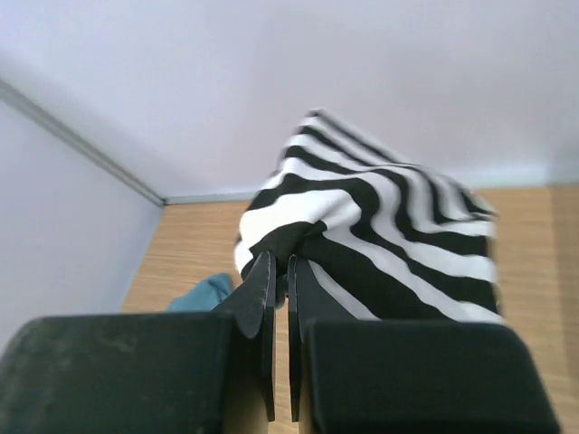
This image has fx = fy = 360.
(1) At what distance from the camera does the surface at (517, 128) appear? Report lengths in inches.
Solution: The distance between the lens and the surface at (517, 128) is 19.4 in.
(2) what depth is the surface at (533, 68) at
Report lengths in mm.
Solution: The distance between the lens and the surface at (533, 68) is 409 mm.
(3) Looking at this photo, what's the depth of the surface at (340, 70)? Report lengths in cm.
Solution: The range from the camera to the surface at (340, 70) is 47.4 cm.
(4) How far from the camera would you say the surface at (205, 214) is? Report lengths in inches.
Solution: In this image, the depth of the surface at (205, 214) is roughly 34.0 in.
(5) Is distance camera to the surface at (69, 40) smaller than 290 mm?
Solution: no
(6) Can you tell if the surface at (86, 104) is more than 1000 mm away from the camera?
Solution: no
